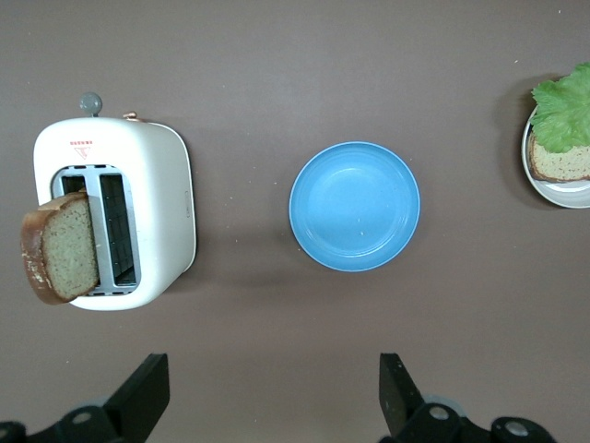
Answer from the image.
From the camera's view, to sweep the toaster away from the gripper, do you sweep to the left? yes
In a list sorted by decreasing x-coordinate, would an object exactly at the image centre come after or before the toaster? before
